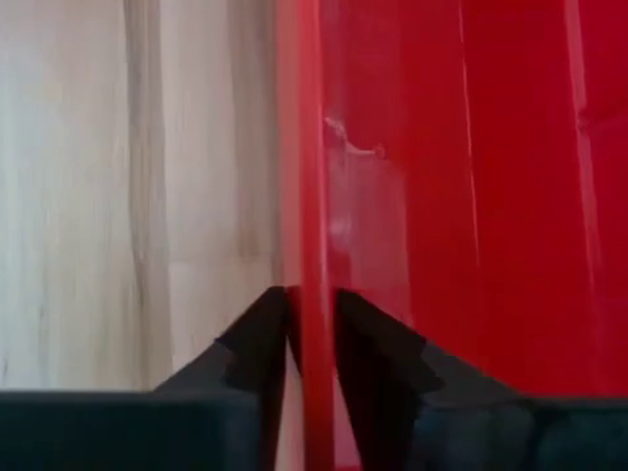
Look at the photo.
How far off is point (496, 302) from whoever took this picture? The z-distance from the camera to point (496, 302) is 6.9 in.
Point (157, 330) is how far from point (493, 343)? Taking depth into account, point (493, 343) and point (157, 330) are 5.1 in apart.
Please tell me the depth of point (157, 330) as seen from the camera. In camera coordinates, point (157, 330) has a depth of 5.9 in.
Looking at this photo, what's the depth of point (175, 178)? In camera coordinates, point (175, 178) has a depth of 6.1 in.
Is point (360, 223) in excess of 11 in from the lens? Answer yes or no. No
Compute the depth of point (349, 169) in camera coordinates. The camera's distance to point (349, 169) comes out to 6.5 in.
